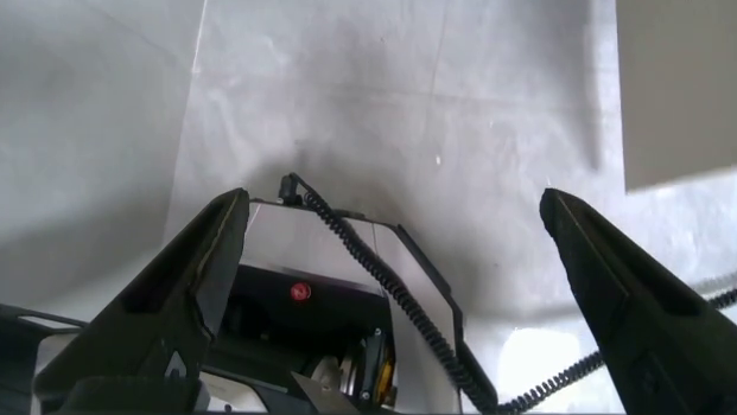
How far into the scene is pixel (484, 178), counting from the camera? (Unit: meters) Approx. 0.750 meters
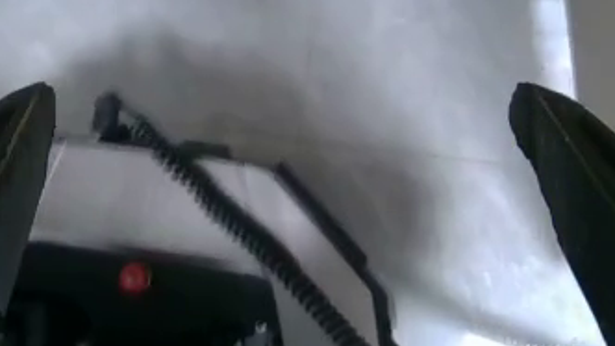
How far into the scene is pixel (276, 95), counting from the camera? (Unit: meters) Approx. 0.768 meters
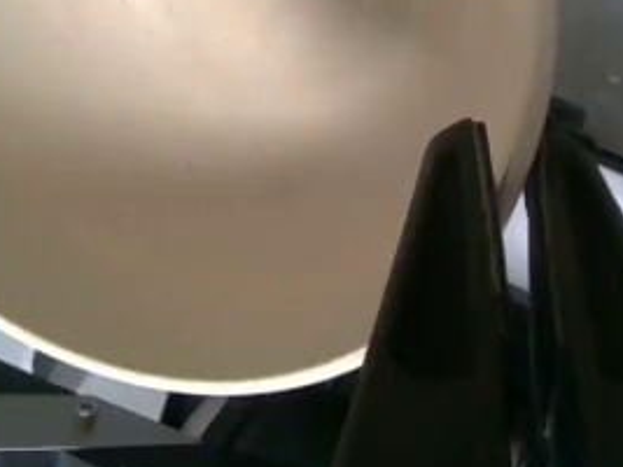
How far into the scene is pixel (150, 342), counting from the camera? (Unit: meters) Approx. 0.185 meters
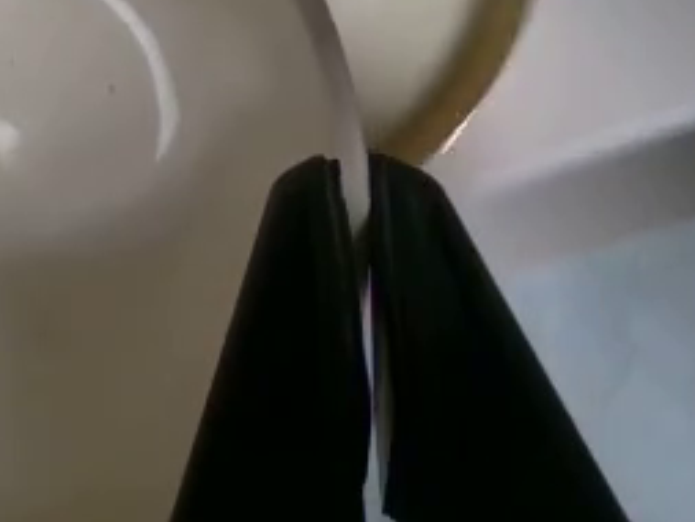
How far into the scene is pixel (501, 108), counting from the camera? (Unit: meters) Approx. 0.201 meters
